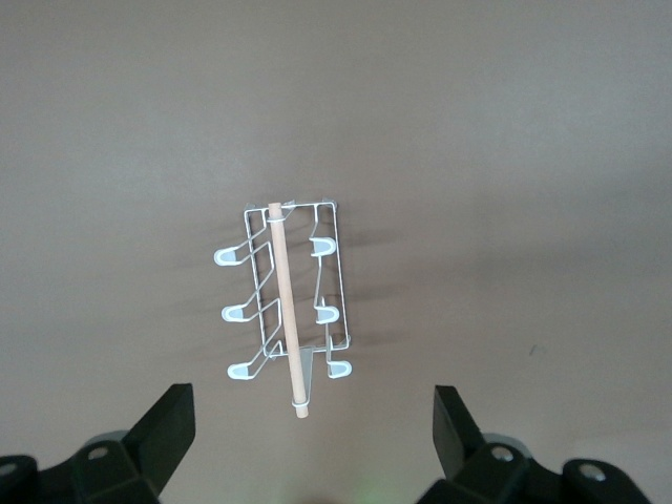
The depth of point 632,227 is 62.3 centimeters.
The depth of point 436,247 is 62.1 centimeters.
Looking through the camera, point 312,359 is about 62.4 centimeters away.
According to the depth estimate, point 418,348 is 65.2 centimeters from the camera.
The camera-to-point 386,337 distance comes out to 64.7 centimeters.
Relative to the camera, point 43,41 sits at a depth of 55.4 centimeters.
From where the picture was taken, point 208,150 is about 58.7 centimeters away.
